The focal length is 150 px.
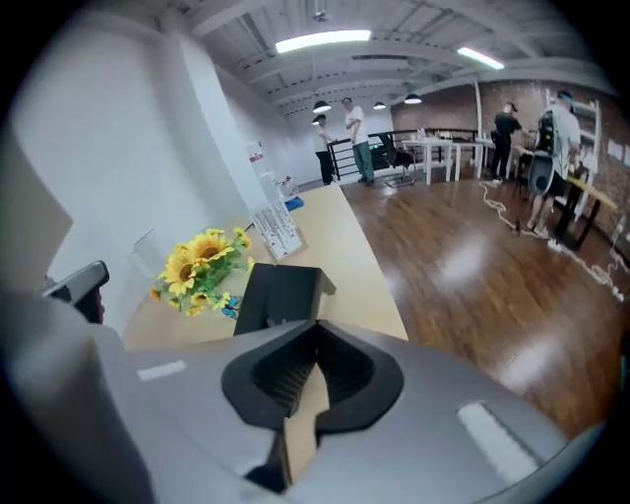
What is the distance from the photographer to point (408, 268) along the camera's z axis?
3.660 feet

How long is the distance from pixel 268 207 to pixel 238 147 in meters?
1.395

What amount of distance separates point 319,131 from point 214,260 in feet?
12.080

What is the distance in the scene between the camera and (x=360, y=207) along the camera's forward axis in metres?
2.168

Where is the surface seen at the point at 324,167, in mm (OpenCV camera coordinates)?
(137, -1937, 3314)

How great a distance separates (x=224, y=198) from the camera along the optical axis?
1.102 metres

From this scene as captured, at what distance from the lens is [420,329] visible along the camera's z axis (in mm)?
744

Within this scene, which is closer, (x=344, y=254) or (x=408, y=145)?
(x=344, y=254)

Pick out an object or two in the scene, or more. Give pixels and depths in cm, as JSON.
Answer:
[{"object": "black telephone", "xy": [281, 294], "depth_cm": 18.0}]

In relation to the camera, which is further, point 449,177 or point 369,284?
point 449,177

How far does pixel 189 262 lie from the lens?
0.679ft

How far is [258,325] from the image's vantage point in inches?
6.76

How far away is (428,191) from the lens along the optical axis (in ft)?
6.633

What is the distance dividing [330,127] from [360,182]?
2928 mm

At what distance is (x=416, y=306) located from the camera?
86.0 centimetres

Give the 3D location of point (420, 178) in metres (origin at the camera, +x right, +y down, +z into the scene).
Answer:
(2.076, -1.410, 2.496)

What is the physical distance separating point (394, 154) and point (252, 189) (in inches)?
92.13

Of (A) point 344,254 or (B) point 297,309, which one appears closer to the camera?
(B) point 297,309
